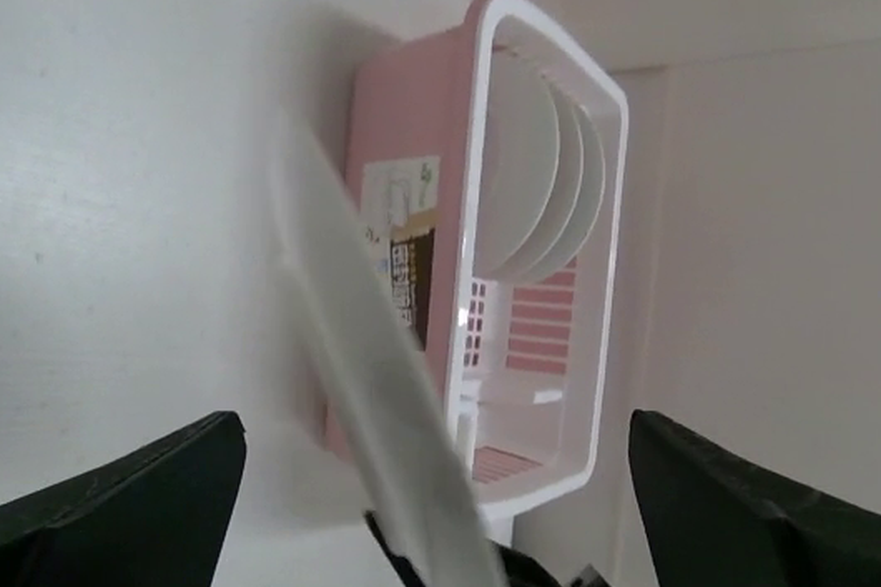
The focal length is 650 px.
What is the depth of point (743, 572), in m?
0.089
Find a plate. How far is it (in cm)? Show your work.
Pixel: (521, 153)
Endpoints: (510, 257), (529, 64)
Size in the image = sqrt((529 - 510)^2 + (257 - 64)^2) = 194 px
True size: about 14.7 cm
Depth = focal length * true size / size in the image = 650 * 14.7 / 194 = 49.3 cm
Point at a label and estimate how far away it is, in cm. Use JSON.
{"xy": [398, 198], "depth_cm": 51.1}
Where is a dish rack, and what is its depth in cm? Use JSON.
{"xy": [516, 353], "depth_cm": 76.3}
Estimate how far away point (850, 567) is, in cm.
6.5
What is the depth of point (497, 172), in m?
0.492
